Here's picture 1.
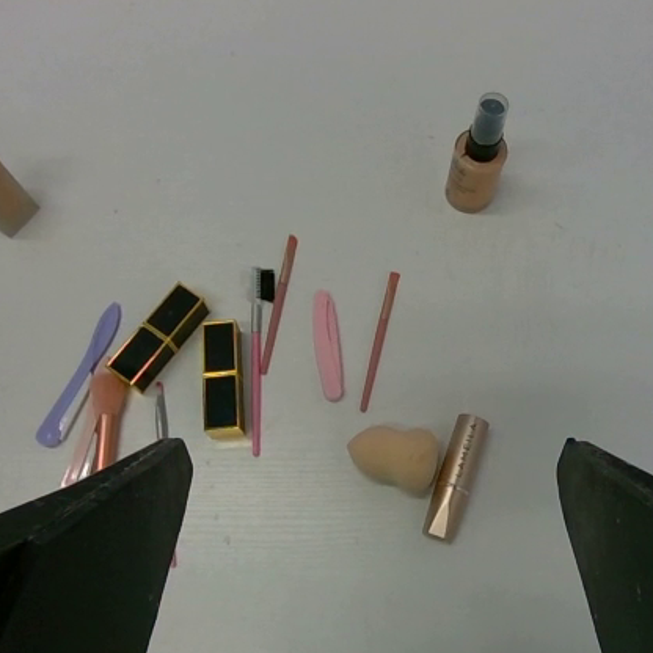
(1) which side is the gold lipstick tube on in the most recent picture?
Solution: right
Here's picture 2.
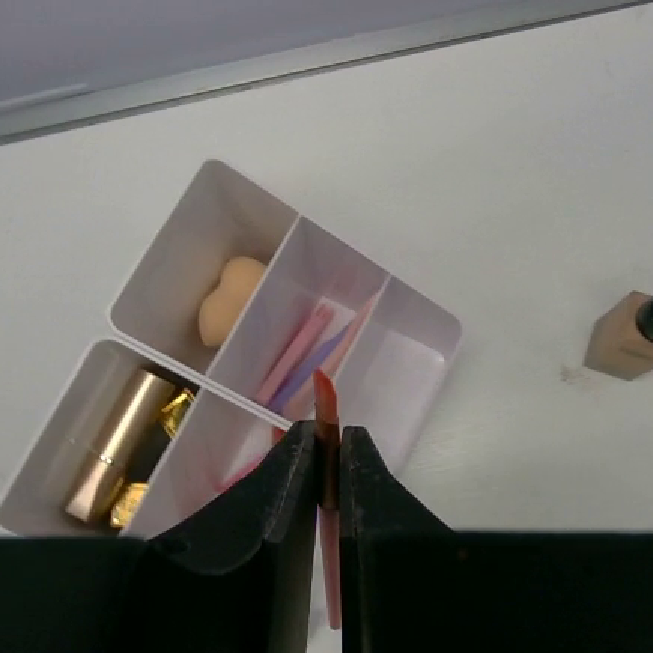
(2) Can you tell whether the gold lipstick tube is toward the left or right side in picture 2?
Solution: left
